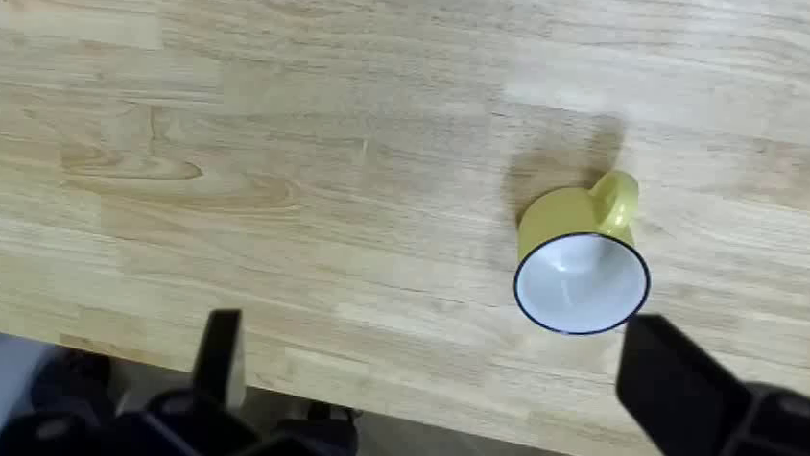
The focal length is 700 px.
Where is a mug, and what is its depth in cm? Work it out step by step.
Position in the image: (580, 284)
Edge pixels: (569, 187), (588, 334)
Size in pixels = sqrt((588 - 569)**2 + (334 - 187)**2) = 148 px
True size ~ 11.8 cm
Distance = focal length * true size / size in pixels = 700 * 11.8 / 148 = 55.8 cm
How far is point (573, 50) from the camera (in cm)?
52.4
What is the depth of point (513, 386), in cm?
71.8
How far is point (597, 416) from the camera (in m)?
0.716
